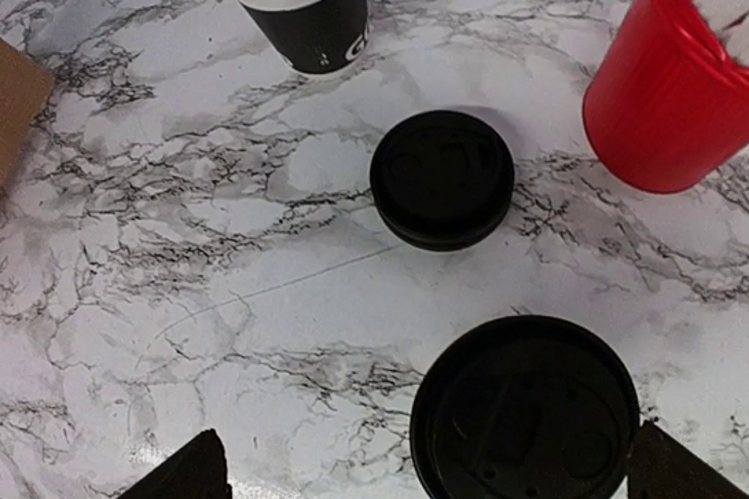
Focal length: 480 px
Prompt: Check whether the black lid at (441, 167) sits less than 30 cm away from the jaw tips. True or false?
Response: True

Prompt: From the fingertips, how would one move along the gripper's axes to arrive at the red cup at (671, 105)? Roughly is fine.
Response: 12 cm right, 5 cm up and 15 cm forward

Prompt: The small black paper cup at (314, 22) on the left side of the tool? True or false?
Response: True

Prompt: Vertical misalignment, gripper frame, to the small black paper cup at (314, 22): how much and which way? Roughly is fine.
Response: 8 cm up

Prompt: Along the approach axis only, how far from the fingertips to the small black paper cup at (314, 22)? Roughly is fine.
Response: 22 cm

